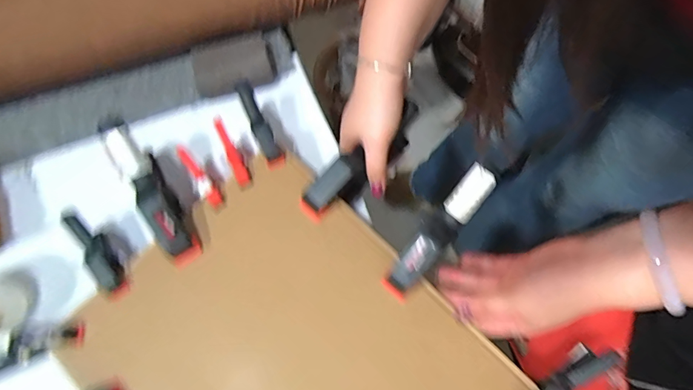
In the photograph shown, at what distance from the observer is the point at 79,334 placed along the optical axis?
42.3cm

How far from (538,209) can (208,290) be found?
25.38 inches

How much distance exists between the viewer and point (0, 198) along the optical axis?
0.530m

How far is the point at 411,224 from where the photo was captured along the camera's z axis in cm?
125.6

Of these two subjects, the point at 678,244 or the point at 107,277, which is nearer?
the point at 678,244

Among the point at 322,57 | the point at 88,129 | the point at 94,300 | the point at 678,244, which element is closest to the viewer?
the point at 678,244

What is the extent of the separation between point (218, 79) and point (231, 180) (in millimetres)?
172

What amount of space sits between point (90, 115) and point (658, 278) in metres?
0.652

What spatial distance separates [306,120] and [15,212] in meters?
0.369

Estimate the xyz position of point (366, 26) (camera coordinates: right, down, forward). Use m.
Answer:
(0.021, -0.167, 0.427)

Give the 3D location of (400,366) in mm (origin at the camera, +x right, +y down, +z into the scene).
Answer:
(59, 187, 456)

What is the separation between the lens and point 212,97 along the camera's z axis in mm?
584

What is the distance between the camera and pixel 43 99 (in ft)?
1.923

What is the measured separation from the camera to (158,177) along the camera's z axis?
1.560 feet

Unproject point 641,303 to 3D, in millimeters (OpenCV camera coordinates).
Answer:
(239, 88, 331)

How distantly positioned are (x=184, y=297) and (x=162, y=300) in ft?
0.070

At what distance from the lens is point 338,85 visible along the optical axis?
119.6 cm

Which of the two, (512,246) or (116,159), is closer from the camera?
(116,159)

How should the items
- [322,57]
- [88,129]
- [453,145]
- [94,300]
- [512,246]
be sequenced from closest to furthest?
[94,300]
[88,129]
[512,246]
[453,145]
[322,57]

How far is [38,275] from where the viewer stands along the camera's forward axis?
51.0 cm

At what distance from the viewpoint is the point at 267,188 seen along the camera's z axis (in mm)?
492

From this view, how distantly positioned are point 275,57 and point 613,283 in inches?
19.31

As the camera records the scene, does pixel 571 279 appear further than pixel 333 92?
No
